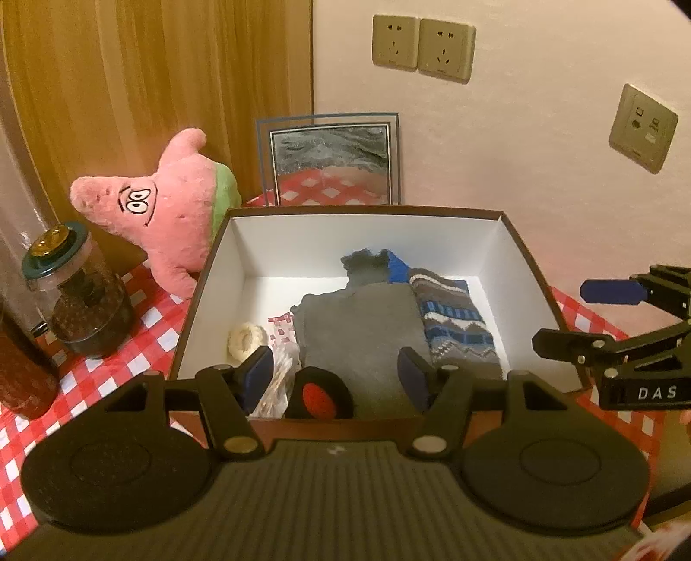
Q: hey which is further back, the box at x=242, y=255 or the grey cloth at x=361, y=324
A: The box.
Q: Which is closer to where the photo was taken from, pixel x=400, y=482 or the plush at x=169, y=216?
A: Pixel x=400, y=482.
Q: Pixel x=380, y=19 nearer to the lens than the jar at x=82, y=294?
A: No.
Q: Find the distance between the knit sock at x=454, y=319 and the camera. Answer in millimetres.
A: Approx. 305mm.
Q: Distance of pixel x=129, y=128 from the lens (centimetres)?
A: Approx. 34.0cm.
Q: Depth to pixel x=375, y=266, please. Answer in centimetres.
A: Approx. 39.1cm.
